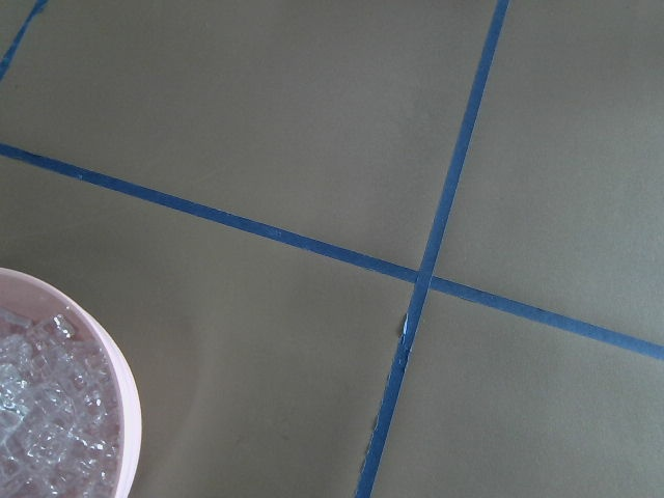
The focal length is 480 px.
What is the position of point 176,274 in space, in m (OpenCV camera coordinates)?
(-0.121, 0.021, 0.370)

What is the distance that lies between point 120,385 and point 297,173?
207 mm

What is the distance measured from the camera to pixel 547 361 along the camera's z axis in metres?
0.351

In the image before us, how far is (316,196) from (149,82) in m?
0.180

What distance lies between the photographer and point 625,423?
0.339 metres

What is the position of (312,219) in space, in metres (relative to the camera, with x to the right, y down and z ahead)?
(-0.016, -0.022, 0.381)

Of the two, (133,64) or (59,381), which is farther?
(133,64)

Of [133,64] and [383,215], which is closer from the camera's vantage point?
[383,215]

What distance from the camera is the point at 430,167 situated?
391 mm

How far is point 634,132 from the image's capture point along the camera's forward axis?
1.303 ft

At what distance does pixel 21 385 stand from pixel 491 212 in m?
0.351

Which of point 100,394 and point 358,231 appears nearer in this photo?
point 100,394

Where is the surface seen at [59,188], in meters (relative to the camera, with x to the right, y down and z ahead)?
(-0.223, -0.048, 0.390)

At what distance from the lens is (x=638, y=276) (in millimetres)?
366

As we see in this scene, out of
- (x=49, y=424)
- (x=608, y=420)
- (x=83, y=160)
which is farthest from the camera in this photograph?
(x=83, y=160)

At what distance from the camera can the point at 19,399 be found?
29.8 centimetres

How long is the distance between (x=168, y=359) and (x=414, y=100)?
0.287 metres

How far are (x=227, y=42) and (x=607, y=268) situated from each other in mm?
367

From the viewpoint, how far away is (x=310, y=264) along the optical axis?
37.1 centimetres

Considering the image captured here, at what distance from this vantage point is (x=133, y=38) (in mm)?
428

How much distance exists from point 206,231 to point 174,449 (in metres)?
0.161

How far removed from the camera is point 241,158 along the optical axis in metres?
0.395

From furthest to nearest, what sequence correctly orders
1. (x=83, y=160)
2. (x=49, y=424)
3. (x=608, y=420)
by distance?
(x=83, y=160), (x=608, y=420), (x=49, y=424)
